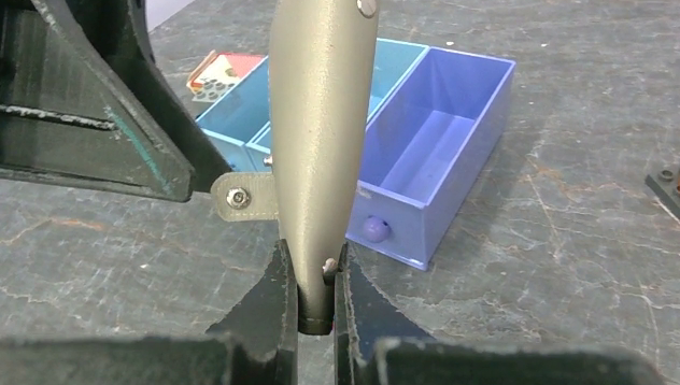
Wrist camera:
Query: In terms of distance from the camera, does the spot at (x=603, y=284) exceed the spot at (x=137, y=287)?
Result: No.
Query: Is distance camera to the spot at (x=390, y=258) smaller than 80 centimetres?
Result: Yes.
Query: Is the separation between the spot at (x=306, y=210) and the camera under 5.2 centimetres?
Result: No.
